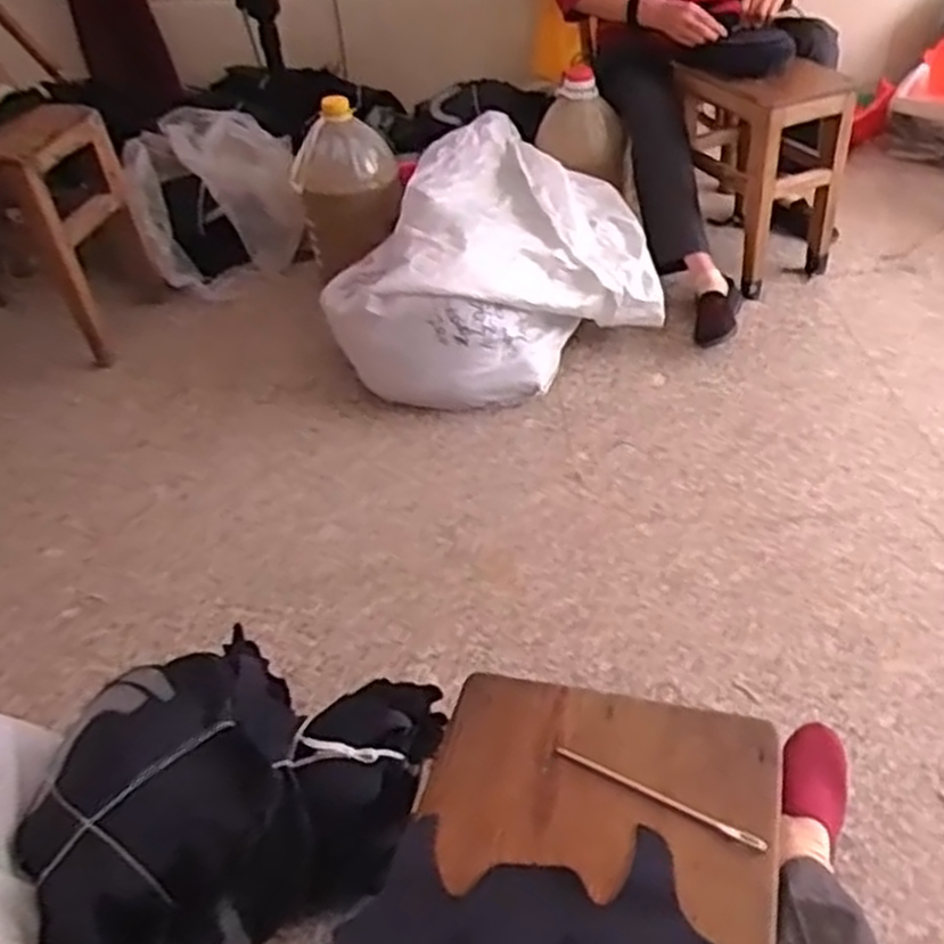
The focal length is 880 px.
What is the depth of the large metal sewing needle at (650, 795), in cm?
57.6
